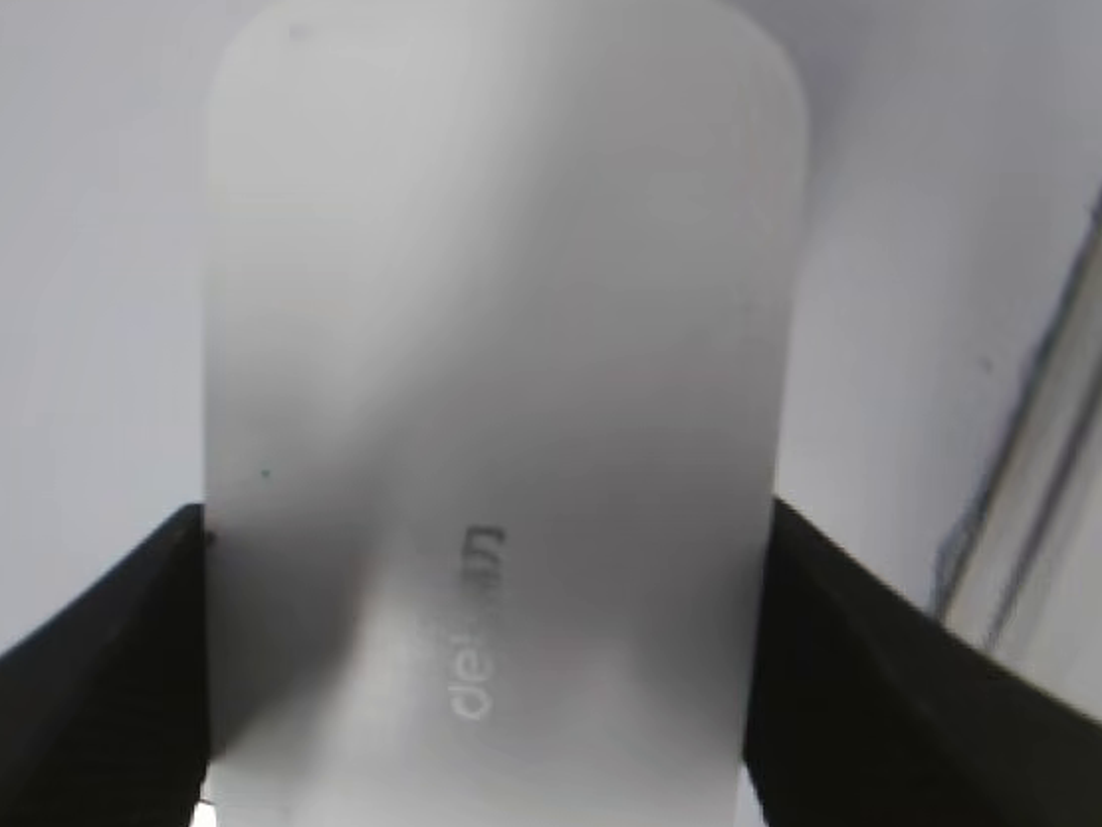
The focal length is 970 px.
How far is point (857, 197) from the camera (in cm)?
21.2
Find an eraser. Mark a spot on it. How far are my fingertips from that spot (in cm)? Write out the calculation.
Where the fingertips would meet: pixel (474, 562), depth ≈ 12.1 cm
Eraser: pixel (490, 415), depth ≈ 10.0 cm
Ahead = object depth − fingertip depth = 10.0 − 12.1 = -2.1 cm
Right of the fingertips ≈ 0.2 cm
Down from the fingertips ≈ -2.0 cm
Total distance = √(ahead² + right² + down²) = √((-2.1)² + 0.2² + (-2.0)²) = 2.9 cm
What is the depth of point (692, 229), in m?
0.096
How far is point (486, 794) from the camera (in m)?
0.107
